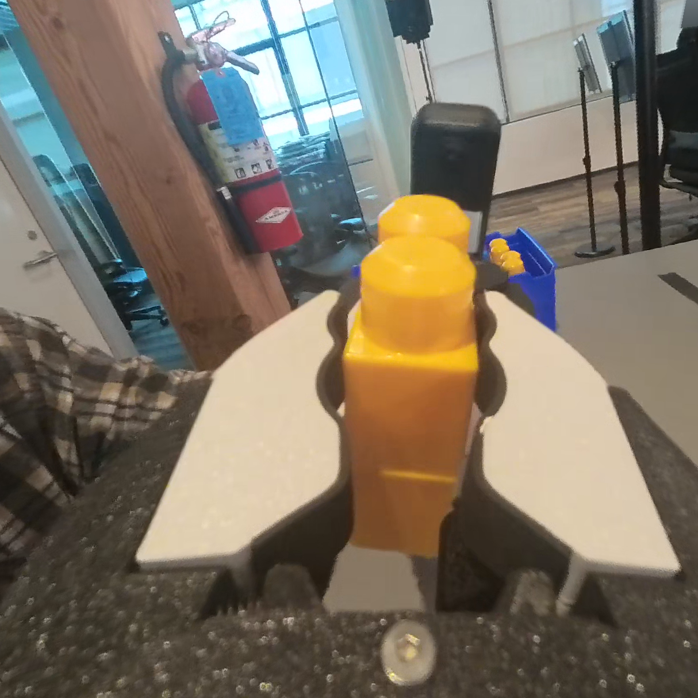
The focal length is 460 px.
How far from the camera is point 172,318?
38.07 inches

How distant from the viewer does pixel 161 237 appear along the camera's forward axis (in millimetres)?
888

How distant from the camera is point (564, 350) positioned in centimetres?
9.7

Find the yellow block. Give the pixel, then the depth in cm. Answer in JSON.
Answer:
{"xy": [407, 407], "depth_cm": 11.0}

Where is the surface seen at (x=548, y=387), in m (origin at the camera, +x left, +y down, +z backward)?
(-0.041, 0.007, -0.087)

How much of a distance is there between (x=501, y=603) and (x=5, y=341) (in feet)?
1.59

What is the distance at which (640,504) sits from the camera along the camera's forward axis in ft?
0.21

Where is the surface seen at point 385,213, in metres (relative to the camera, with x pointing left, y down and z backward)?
(-0.011, -0.037, -0.122)

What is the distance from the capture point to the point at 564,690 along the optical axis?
1.78 inches

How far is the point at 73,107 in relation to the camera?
2.673ft

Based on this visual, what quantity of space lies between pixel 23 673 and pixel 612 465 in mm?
81

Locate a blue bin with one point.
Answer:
[535, 287]

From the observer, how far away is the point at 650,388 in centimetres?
42.4

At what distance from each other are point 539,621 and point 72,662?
0.05 meters

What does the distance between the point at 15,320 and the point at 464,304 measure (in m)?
0.47

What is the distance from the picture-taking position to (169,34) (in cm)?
83.4
